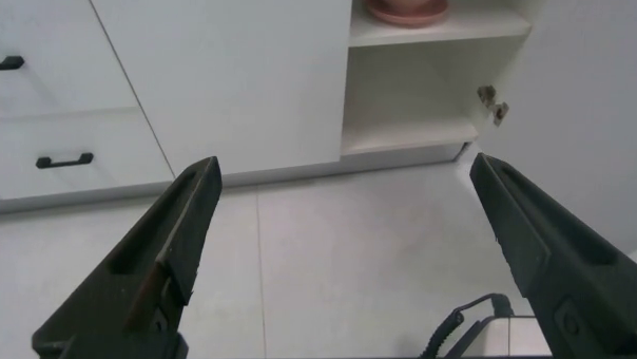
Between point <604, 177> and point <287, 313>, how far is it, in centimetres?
~65 cm
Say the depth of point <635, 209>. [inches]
~22 in
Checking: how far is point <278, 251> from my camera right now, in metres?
~0.82 m
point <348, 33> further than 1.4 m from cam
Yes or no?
no
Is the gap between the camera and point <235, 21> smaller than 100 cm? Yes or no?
yes
